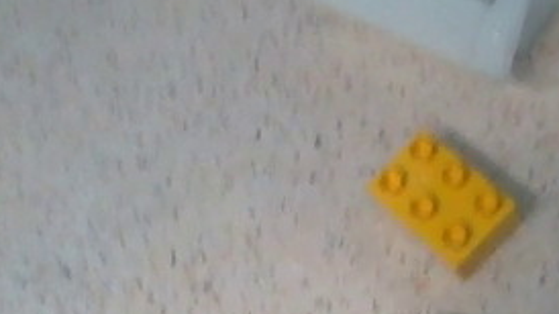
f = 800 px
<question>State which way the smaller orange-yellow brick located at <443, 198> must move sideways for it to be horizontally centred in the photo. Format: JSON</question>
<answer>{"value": "left"}</answer>
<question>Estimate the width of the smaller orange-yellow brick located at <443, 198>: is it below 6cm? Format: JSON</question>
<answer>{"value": true}</answer>
